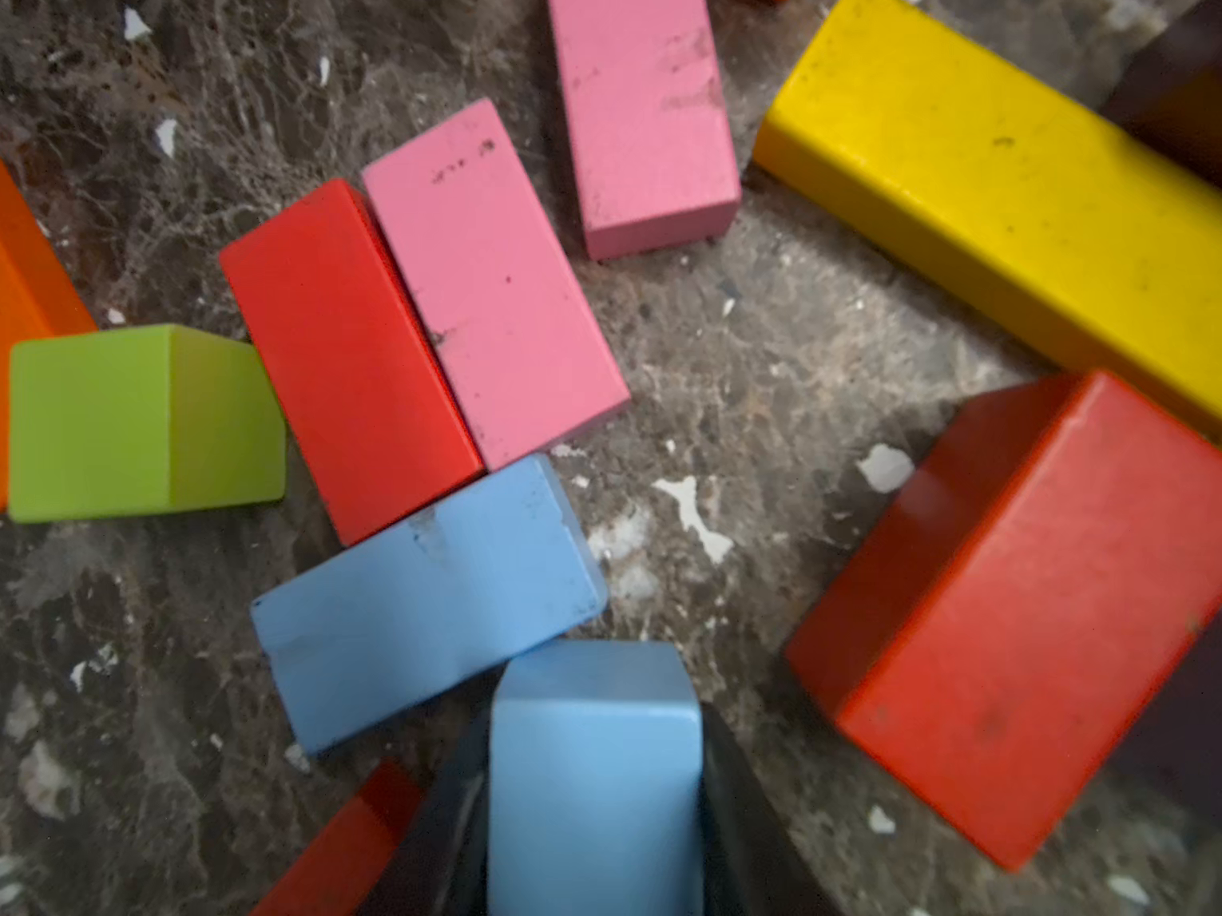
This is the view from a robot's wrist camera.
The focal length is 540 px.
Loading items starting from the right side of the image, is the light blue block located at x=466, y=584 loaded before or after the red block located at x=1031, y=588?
after
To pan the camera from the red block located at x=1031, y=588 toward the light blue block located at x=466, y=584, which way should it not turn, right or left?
right
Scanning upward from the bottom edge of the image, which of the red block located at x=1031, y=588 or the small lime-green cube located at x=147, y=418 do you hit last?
the small lime-green cube
